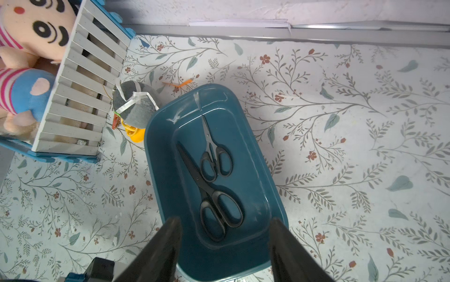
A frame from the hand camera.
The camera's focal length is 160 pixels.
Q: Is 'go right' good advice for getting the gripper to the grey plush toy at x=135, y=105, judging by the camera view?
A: no
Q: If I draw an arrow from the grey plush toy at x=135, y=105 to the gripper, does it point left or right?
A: right
